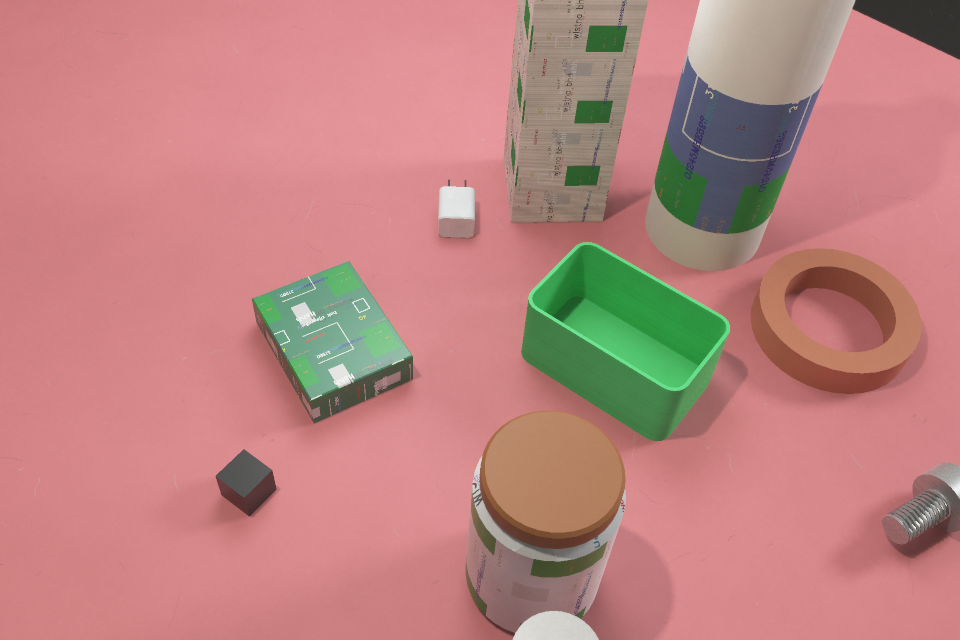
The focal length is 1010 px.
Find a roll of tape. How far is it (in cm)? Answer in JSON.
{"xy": [818, 357], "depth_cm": 66.4}
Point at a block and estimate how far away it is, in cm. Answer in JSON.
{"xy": [246, 482], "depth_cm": 58.7}
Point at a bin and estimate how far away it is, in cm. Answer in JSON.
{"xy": [627, 330], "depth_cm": 69.8}
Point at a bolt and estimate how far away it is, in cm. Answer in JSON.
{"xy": [927, 505], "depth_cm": 59.5}
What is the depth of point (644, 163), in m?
0.809
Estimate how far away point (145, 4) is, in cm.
90.7
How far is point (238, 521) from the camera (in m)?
0.597
